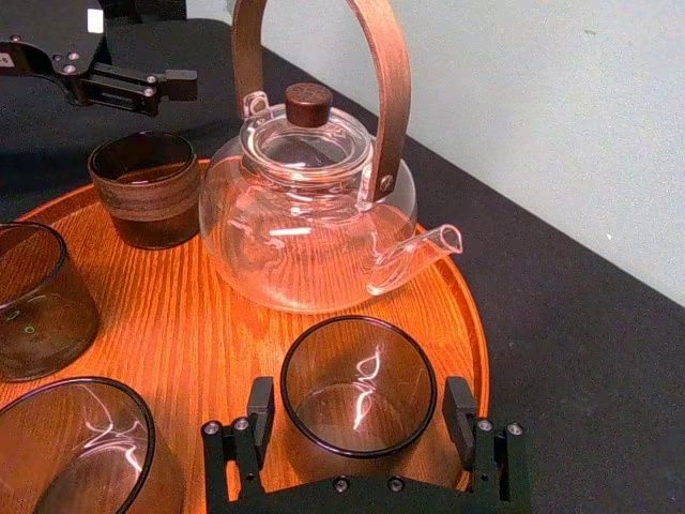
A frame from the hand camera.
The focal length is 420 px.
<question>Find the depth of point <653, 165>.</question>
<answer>0.295m</answer>
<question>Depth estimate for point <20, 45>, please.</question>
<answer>0.241m</answer>
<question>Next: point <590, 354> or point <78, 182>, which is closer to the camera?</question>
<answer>point <590, 354></answer>
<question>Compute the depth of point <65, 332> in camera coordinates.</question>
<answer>0.225m</answer>
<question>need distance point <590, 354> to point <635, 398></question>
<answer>0.034m</answer>
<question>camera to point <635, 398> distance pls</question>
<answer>0.248m</answer>
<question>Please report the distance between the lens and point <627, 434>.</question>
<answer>0.232m</answer>
